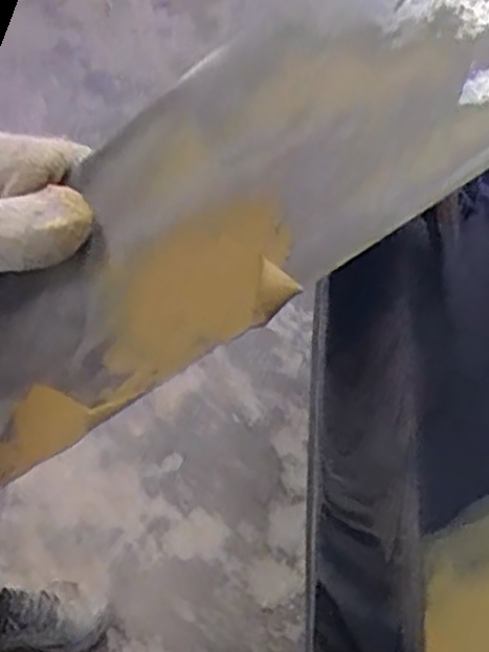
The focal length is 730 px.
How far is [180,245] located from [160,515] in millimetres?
1031

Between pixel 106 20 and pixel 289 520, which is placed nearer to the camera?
pixel 289 520

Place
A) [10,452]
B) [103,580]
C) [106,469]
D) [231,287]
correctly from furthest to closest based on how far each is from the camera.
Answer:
[106,469]
[103,580]
[10,452]
[231,287]

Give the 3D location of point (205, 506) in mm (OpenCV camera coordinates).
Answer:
(-67, 313, 1235)

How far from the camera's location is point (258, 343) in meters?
1.464

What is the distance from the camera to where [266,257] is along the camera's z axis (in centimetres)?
24.8

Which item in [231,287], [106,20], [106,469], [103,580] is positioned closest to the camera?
[231,287]

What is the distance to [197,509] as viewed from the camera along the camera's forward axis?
123.4cm

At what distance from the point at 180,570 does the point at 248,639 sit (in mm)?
164

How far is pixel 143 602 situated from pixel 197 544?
12.8 cm

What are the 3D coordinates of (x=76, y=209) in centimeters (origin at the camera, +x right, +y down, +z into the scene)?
(-6.0, -4.0, 27.8)

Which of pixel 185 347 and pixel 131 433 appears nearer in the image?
pixel 185 347

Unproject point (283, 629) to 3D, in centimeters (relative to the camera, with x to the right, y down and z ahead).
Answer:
(6.1, 48.4, 110.3)

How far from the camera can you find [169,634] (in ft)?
3.642

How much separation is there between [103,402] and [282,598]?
0.958 m

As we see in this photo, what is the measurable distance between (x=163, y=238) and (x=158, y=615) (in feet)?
3.251

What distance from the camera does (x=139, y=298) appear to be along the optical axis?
0.274m

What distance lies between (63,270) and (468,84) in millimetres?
158

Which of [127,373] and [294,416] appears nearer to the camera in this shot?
[127,373]

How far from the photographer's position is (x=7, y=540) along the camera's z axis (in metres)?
1.223

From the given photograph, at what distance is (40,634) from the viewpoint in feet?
3.452

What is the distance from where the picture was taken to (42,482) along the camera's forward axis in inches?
50.17

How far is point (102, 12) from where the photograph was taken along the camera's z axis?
84.03 inches
